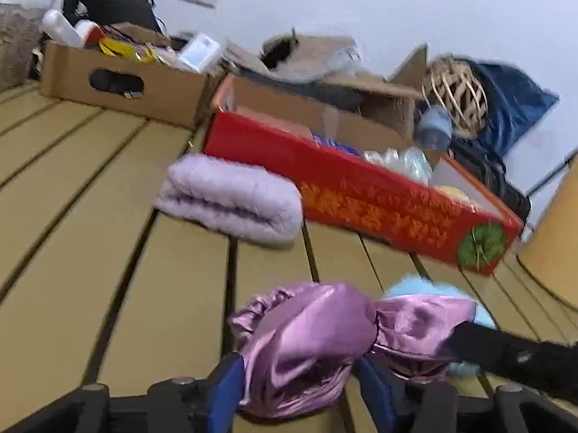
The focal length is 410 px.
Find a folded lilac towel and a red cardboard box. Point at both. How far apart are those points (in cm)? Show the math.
Folded lilac towel: pixel (230, 198), depth ≈ 27.2 cm
Red cardboard box: pixel (363, 206), depth ≈ 35.5 cm
Difference in the image plane ≈ 10.1 cm
Depth difference = 35.5 − 27.2 = 8.3 cm
Total distance = √(difference in the image plane² + depth difference²) = √(10.1² + 8.3²) = 13.1 cm
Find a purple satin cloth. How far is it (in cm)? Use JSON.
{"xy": [308, 343], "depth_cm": 14.9}
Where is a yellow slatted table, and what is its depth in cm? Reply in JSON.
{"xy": [33, 222], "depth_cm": 21.5}
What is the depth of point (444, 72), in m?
0.927
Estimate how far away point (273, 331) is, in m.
0.152
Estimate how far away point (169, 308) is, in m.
0.206
